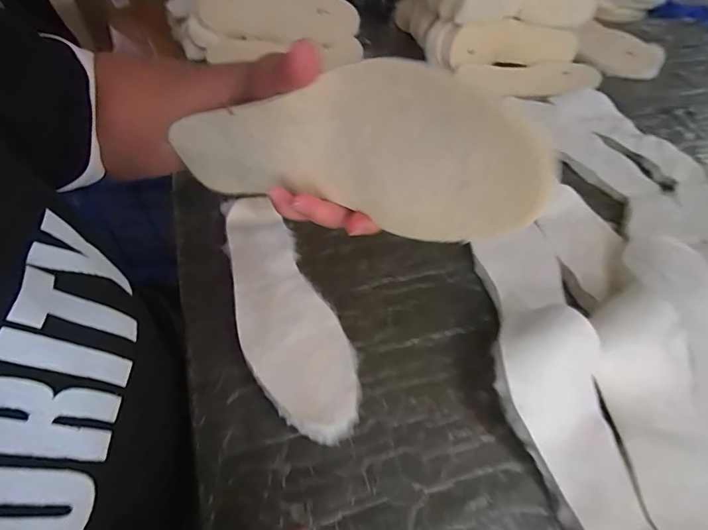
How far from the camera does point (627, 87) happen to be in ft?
2.571

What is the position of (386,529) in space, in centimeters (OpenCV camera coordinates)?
(2.5, 20.5, 31.3)

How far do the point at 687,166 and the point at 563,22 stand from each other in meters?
0.335

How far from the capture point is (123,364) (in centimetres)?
24.5

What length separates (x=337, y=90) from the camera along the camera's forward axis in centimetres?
21.8

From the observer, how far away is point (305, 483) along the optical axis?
326 mm

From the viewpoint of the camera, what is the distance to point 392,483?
1.091 feet

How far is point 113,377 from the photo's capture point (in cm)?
23.8

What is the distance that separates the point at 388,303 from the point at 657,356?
25.2 cm

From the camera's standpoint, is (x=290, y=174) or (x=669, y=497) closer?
(x=290, y=174)

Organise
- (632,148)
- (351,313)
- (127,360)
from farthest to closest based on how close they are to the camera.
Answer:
(632,148) > (351,313) > (127,360)

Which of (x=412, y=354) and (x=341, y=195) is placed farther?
(x=412, y=354)

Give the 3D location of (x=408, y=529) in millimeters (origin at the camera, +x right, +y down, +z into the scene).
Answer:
(42, 206, 315)

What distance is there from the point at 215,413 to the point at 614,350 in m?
0.368

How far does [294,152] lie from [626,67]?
846 mm

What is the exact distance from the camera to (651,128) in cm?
68.9

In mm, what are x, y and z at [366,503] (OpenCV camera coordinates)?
(10, 191, 323)

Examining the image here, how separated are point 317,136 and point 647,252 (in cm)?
41.2

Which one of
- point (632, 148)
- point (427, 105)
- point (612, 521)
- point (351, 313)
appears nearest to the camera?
point (427, 105)

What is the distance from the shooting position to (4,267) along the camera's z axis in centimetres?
20.5

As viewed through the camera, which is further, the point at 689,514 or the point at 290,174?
the point at 689,514

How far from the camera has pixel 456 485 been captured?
0.336m

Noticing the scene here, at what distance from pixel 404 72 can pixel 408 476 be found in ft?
1.003
